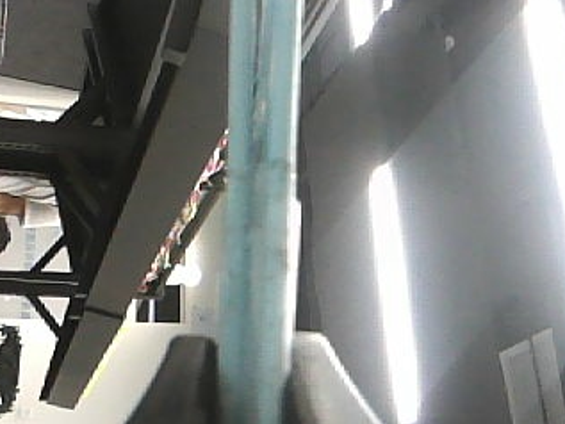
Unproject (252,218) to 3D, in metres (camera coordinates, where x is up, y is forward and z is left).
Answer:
(-0.001, 0.095, 0.003)

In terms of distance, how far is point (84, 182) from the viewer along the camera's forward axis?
6.975 ft

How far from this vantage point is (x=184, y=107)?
122.5 cm

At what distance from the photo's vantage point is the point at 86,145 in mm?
2105

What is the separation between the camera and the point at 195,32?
1.088 meters

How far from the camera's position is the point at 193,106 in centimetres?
121.9

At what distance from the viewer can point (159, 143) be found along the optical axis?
1319mm

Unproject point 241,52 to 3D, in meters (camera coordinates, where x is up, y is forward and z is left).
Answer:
(0.018, 0.098, 0.005)

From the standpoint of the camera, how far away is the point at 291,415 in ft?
0.343

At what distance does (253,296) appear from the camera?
95 millimetres

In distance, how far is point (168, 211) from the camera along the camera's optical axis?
1.532m

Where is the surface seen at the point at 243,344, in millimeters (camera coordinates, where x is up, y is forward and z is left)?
(-15, 97, 4)
